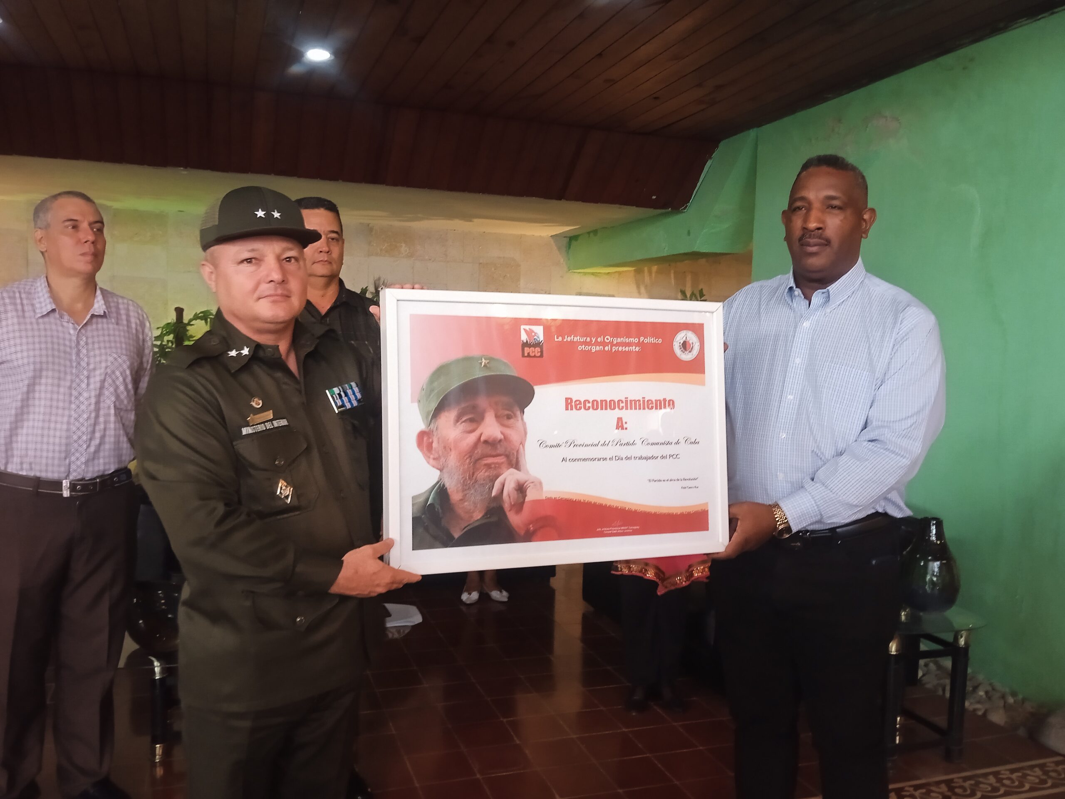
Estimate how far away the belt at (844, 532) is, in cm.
187.0
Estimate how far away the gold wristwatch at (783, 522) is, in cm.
172.0
